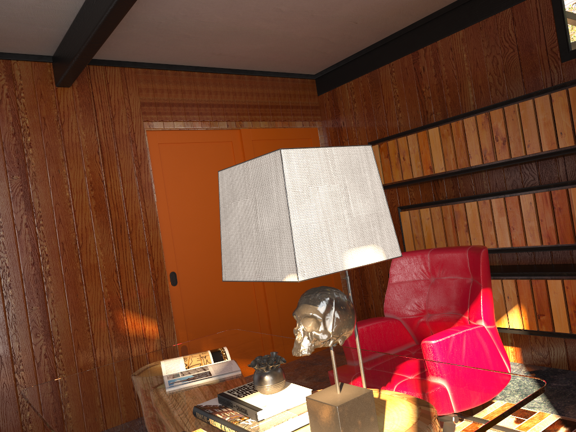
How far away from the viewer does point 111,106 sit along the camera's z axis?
11.9 feet

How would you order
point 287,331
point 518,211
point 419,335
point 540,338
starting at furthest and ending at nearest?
point 287,331 → point 540,338 → point 518,211 → point 419,335

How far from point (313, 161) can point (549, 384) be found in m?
2.73

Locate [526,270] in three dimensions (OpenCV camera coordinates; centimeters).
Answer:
(149, 34, 311)

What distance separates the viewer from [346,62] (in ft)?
14.5

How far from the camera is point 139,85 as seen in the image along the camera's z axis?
3.77 metres

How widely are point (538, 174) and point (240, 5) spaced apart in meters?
2.17

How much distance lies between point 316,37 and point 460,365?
2849 mm

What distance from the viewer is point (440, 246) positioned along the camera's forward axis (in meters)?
3.51

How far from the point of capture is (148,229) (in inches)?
145

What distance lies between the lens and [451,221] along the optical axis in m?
3.41

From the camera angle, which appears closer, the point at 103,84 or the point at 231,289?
the point at 103,84

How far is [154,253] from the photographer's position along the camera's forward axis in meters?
3.70

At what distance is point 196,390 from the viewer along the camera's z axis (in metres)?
1.89

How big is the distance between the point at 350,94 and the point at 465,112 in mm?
1189

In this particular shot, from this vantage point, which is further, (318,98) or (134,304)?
(318,98)

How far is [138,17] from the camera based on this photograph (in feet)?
9.89

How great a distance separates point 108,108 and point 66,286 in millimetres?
1291

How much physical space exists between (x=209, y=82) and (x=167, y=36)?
78 centimetres

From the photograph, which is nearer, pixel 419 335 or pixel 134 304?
pixel 419 335

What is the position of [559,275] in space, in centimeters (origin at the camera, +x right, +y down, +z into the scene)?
(158, 34, 290)

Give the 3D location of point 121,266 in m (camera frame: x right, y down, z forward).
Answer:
(-1.18, 0.36, 3.55)

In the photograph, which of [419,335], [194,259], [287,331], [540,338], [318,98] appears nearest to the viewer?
[419,335]
